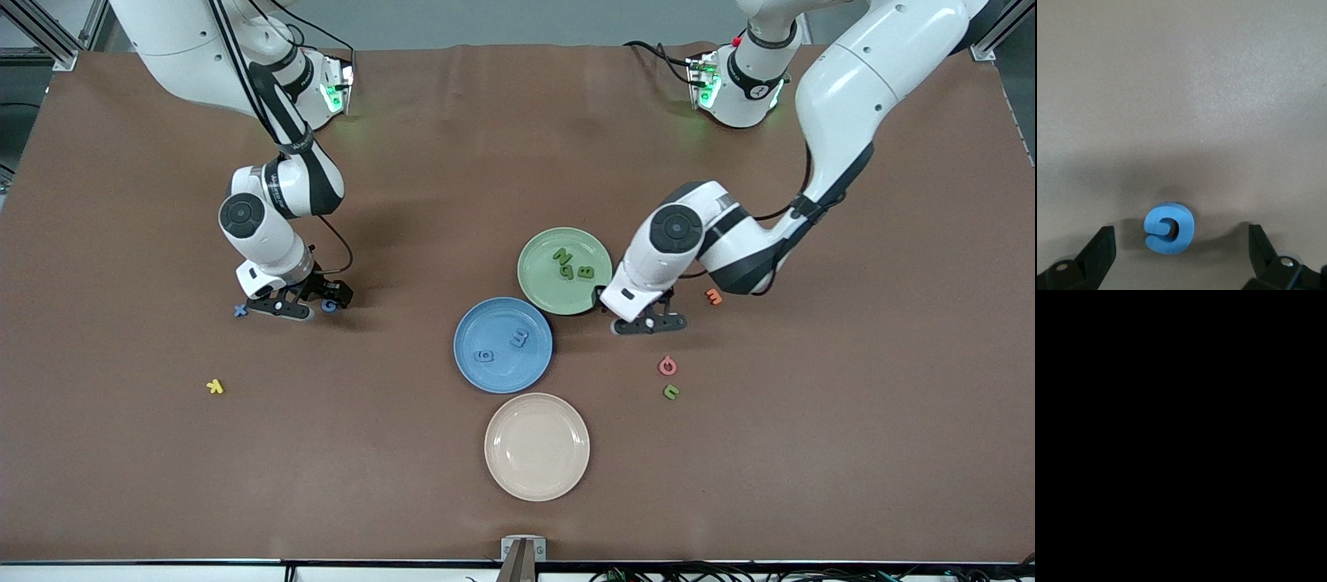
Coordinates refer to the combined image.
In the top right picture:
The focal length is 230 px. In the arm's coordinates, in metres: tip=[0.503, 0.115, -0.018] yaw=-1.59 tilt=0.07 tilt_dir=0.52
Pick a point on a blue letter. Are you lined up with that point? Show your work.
Blue letter: at (1169, 228)
Going straight down, the gripper lands at: (1181, 231)
Offset right in the image ≈ -0.006 m
Offset up in the image ≈ 0.009 m
Image right, in the arm's axes = (cos(yaw), sin(yaw)) = (cos(-1.59), sin(-1.59)) = (-0.019, -1.000)
Image up, in the arm's axes = (-sin(yaw), cos(yaw)) = (1.000, -0.019)
Move = offset right × image right + offset up × image up = -0.006 × (-0.019, -1.000) + 0.009 × (1.000, -0.019) = (0.009, 0.006) m
Target = tip + move = (0.503, 0.115) + (0.009, 0.006) = (0.512, 0.121) m
Distance to move = √(0.009² + 0.006²) = 0.011 m
Lined up (within 0.02 m)? 0.011 < 0.02, so yes
